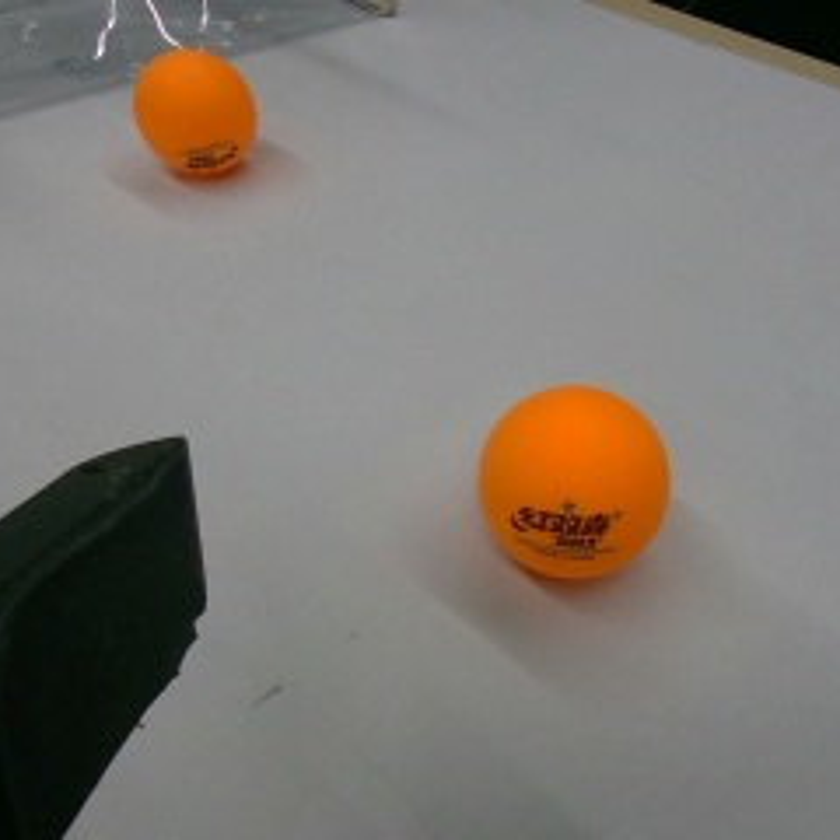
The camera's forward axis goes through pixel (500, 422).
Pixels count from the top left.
Determine the vector, in metres, from the camera's origin to the orange ball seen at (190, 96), with components along x right, y down, z forward.
(-0.101, -0.106, 0.246)
